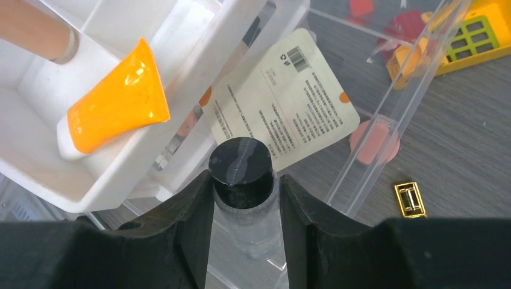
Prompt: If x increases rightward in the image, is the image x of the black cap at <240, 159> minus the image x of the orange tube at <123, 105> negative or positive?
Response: positive

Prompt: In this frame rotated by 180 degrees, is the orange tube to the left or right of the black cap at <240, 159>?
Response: right

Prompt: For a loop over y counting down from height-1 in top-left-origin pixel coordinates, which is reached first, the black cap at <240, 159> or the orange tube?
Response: the black cap

